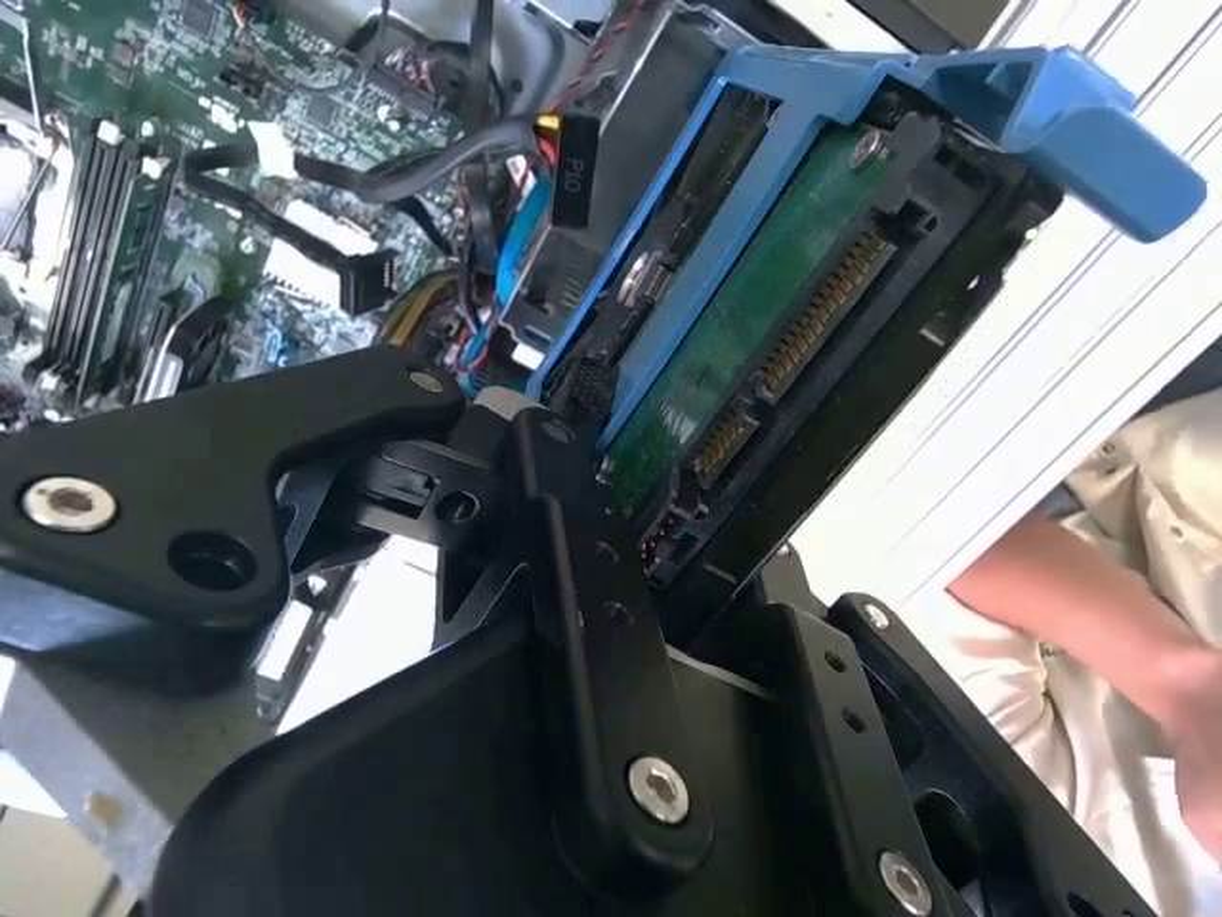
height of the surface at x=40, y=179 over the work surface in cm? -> 0.0 cm
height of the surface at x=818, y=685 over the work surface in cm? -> 32.6 cm
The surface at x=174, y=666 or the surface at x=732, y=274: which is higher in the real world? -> the surface at x=174, y=666
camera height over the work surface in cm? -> 38.4 cm
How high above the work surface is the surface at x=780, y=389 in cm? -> 29.8 cm
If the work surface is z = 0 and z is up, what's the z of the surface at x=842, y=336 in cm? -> 30.0 cm
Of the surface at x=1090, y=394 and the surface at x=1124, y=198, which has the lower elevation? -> the surface at x=1090, y=394
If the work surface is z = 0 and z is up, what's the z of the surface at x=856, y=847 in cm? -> 34.7 cm
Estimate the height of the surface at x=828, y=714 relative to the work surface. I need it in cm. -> 33.0 cm
